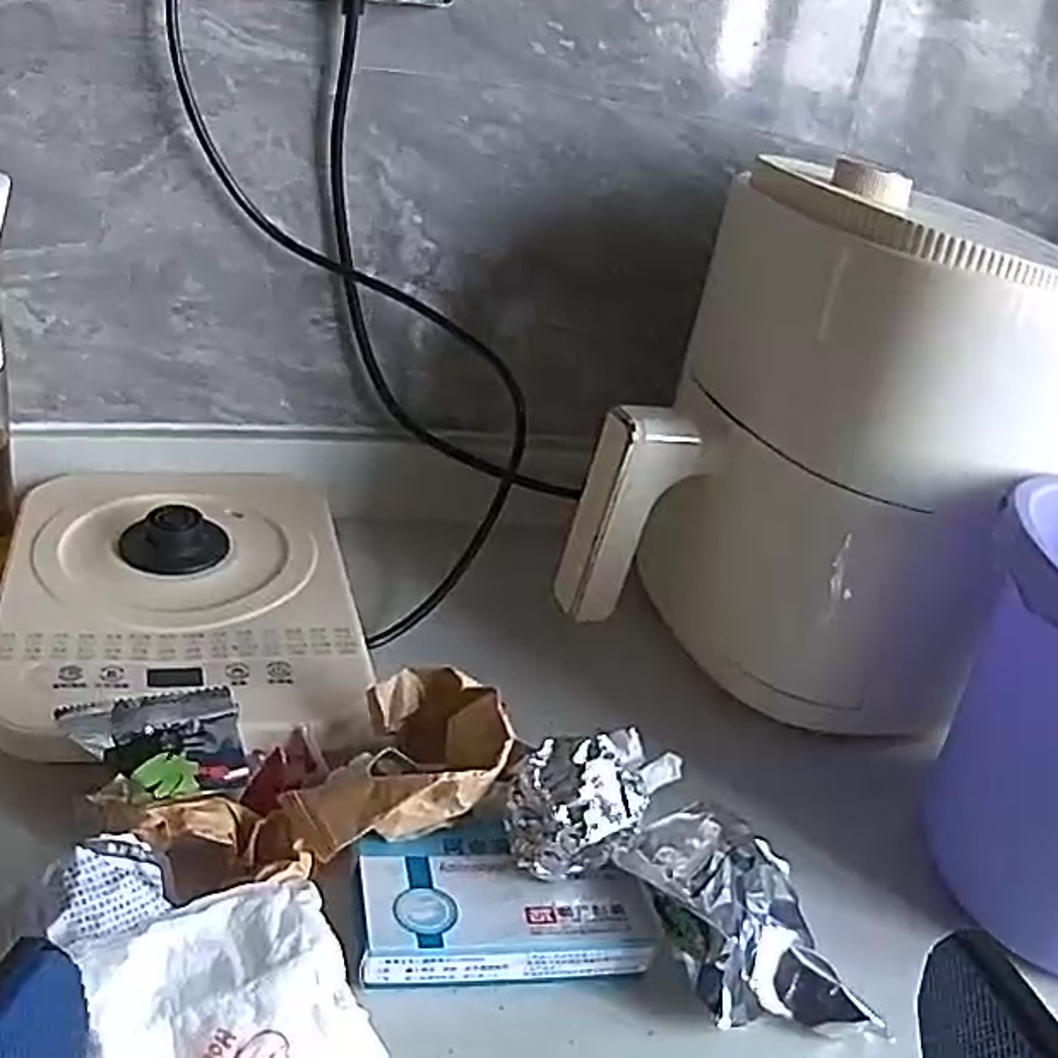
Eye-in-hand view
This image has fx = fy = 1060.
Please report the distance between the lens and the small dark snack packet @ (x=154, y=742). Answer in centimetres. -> 33.9
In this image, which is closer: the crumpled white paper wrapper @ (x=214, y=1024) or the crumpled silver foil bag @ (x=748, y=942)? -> crumpled white paper wrapper
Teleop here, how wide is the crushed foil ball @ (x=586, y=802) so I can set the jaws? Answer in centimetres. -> 5.3
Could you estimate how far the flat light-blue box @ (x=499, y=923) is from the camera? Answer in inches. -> 14.1
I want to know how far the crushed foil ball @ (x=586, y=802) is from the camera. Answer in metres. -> 0.362
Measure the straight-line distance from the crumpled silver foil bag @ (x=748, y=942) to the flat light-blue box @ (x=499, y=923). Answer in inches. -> 3.4
